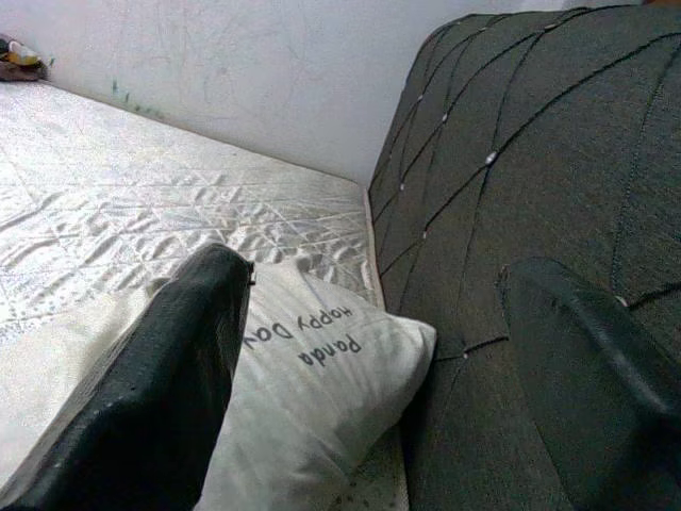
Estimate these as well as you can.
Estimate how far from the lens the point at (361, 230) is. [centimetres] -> The camera is 110.7 centimetres from the point at (361, 230).
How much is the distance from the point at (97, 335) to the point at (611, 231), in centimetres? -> I get 40.8 centimetres.
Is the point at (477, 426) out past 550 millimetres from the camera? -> no
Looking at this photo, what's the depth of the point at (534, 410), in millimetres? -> About 90 millimetres.
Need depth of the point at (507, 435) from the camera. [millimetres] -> Estimated at 354 millimetres.
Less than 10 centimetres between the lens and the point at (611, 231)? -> no
